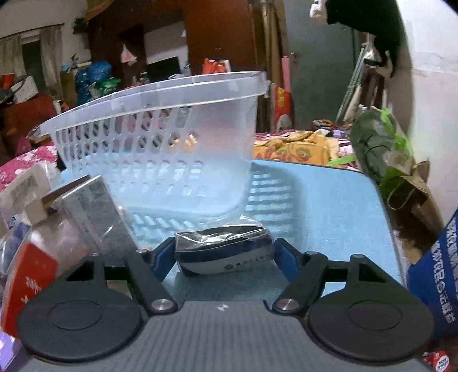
Give me the longest visible dimension of the item near (223, 256). Answer in meters.
0.057

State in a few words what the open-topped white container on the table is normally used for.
Holding or storing things

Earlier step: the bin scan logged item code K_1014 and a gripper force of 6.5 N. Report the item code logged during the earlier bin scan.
The item code logged was K_1014.

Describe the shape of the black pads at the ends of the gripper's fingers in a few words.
Round, like discs

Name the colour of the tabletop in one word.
Blue

